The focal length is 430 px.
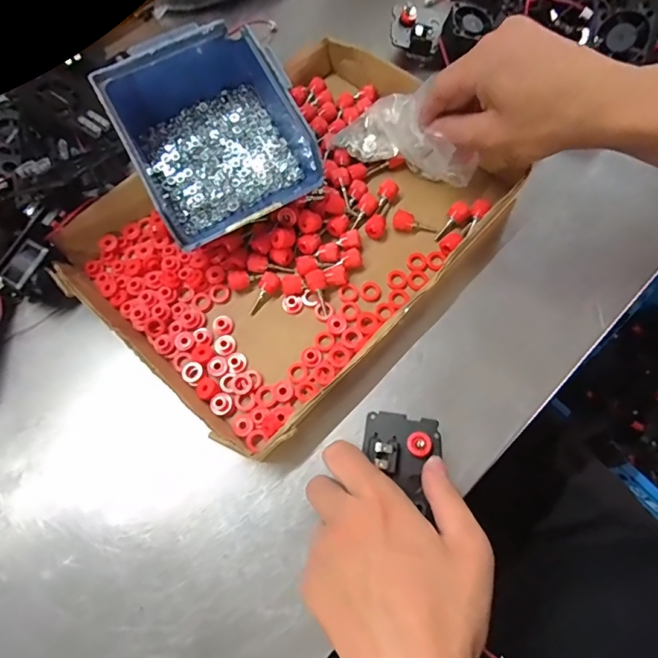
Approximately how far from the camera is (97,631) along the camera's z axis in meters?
0.285

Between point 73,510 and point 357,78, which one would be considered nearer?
point 73,510

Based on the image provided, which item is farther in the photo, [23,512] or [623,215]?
[623,215]

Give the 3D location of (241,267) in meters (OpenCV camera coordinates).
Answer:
(-0.069, -0.048, 0.343)

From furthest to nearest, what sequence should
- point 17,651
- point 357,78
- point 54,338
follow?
point 357,78 > point 54,338 > point 17,651

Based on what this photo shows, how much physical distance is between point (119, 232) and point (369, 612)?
33.0 cm

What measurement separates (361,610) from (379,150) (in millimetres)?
327

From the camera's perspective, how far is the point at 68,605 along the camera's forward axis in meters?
0.288

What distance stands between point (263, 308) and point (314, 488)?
14.3 cm

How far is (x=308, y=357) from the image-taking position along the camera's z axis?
322 mm

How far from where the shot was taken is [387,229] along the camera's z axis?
0.363 meters

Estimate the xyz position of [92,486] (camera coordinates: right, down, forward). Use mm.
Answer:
(-168, 112, 308)

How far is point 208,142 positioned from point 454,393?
11.07 inches

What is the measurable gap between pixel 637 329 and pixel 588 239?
0.743 m

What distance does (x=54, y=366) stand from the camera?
0.344 m

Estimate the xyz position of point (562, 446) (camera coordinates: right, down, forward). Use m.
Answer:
(0.252, 0.127, 0.468)

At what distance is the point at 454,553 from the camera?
0.221 meters

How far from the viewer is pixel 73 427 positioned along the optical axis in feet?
1.065

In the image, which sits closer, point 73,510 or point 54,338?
point 73,510

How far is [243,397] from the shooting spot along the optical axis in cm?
31.6

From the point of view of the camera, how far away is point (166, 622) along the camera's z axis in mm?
284

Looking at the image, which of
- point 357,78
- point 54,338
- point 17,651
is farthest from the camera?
point 357,78

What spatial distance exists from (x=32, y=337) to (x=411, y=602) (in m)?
0.346
